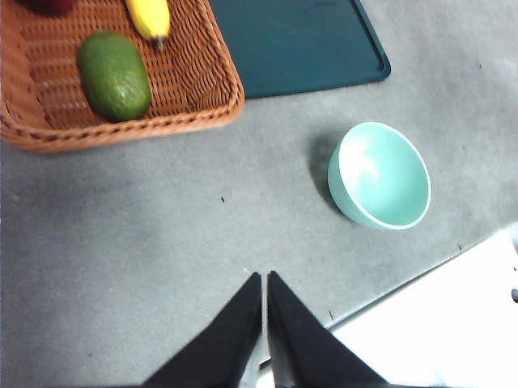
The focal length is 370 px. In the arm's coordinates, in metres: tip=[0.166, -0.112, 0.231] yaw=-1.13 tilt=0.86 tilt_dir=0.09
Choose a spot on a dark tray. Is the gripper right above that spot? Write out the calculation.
Dark tray: pixel (295, 44)
Spot straight below the gripper: (170, 331)
Gap right in the picture ≈ 0.118 m
Gap up in the picture ≈ 0.347 m
Picture right, in the arm's axes = (cos(yaw), sin(yaw)) = (cos(-1.13), sin(-1.13)) = (0.427, -0.904)
Picture up, in the arm's axes = (-sin(yaw), cos(yaw)) = (0.904, 0.427)
Move = gap right · picture right + gap up · picture up = 0.118 · (0.427, -0.904) + 0.347 · (0.904, 0.427) = (0.364, 0.041) m
Target = tip + move = (0.166, -0.112) + (0.364, 0.041) = (0.530, -0.071) m
Length of the move = √(0.364² + 0.041²) = 0.366 m
Lined up (within 0.02 m)? 0.366 ≥ 0.02, so no
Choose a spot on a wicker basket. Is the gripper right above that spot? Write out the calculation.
Wicker basket: pixel (212, 104)
Spot straight below the gripper: (170, 331)
Gap right in the picture ≈ 0.009 m
Gap up in the picture ≈ 0.196 m
Picture right, in the arm's axes = (cos(yaw), sin(yaw)) = (cos(-1.13), sin(-1.13)) = (0.427, -0.904)
Picture up, in the arm's axes = (-sin(yaw), cos(yaw)) = (0.904, 0.427)
Move = gap right · picture right + gap up · picture up = 0.009 · (0.427, -0.904) + 0.196 · (0.904, 0.427) = (0.181, 0.076) m
Target = tip + move = (0.166, -0.112) + (0.181, 0.076) = (0.347, -0.036) m
Length of the move = √(0.181² + 0.076²) = 0.196 m
Lined up (within 0.02 m)? 0.196 ≥ 0.02, so no
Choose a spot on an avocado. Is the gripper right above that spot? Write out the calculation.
Avocado: pixel (114, 74)
Spot straight below the gripper: (170, 331)
Gap right in the picture ≈ -0.075 m
Gap up in the picture ≈ 0.183 m
Picture right, in the arm's axes = (cos(yaw), sin(yaw)) = (cos(-1.13), sin(-1.13)) = (0.427, -0.904)
Picture up, in the arm's axes = (-sin(yaw), cos(yaw)) = (0.904, 0.427)
Move = gap right · picture right + gap up · picture up = -0.075 · (0.427, -0.904) + 0.183 · (0.904, 0.427) = (0.133, 0.146) m
Target = tip + move = (0.166, -0.112) + (0.133, 0.146) = (0.299, 0.034) m
Length of the move = √(0.133² + 0.146²) = 0.197 m
Lined up (within 0.02 m)? 0.197 ≥ 0.02, so no
